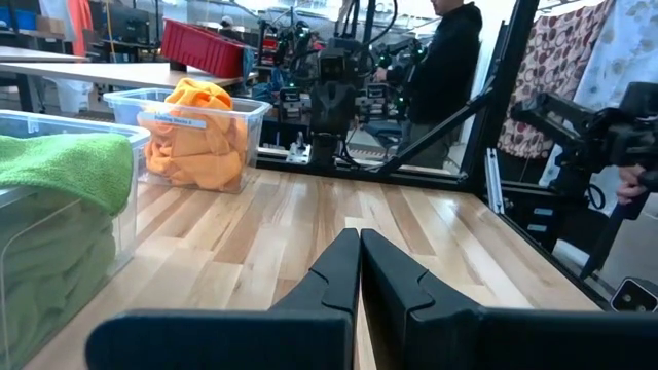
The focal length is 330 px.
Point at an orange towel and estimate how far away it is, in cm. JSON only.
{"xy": [195, 155], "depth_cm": 58.3}
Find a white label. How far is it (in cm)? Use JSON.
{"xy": [197, 123], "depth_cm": 54.7}
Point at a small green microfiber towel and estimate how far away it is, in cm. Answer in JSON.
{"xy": [76, 163], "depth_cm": 23.3}
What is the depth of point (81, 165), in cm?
23.6
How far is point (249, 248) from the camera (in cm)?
44.5
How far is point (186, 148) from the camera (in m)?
0.58
